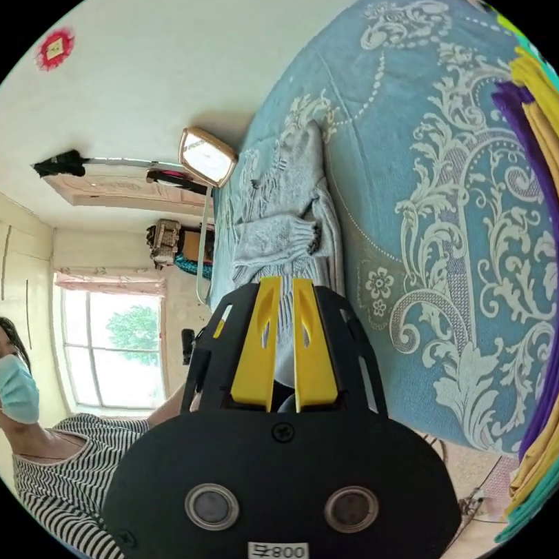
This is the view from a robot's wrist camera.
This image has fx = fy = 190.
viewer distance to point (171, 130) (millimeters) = 913
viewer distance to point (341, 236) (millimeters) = 320
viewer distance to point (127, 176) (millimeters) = 1334
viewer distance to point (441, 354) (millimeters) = 157
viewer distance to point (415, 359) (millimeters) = 184
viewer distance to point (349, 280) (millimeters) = 299
